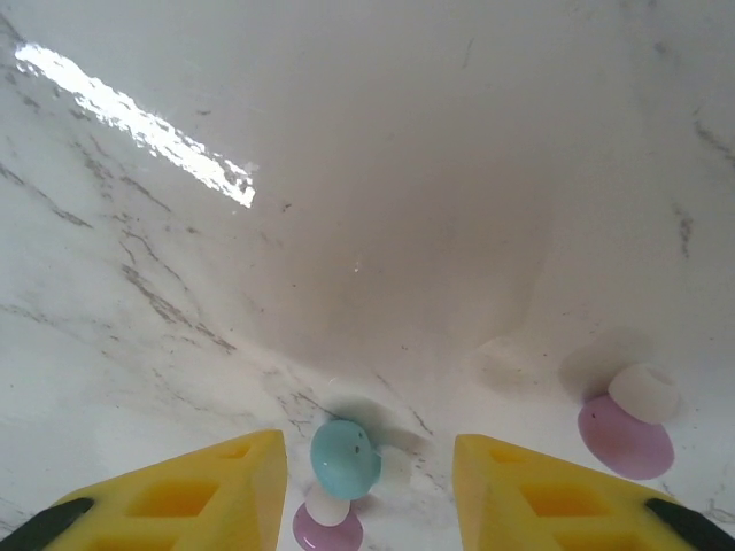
Is point (699, 362) set back farther from the camera than the pink earbud located at (325, 530)?
no
Given point (704, 432) and point (525, 185), return the one closer to the camera. Tell me briefly.
Going with point (525, 185).
Would the loose teal earbud located at (345, 458) be more than 0.2 m from the camera in this shot?
no
Give me the range from the camera to point (462, 440). Answer in a sentence.
Its depth is about 0.087 m.
distance from the loose teal earbud located at (345, 458) to the pink earbud located at (325, 530)? Answer in a sentence.
They're about 0.035 m apart.
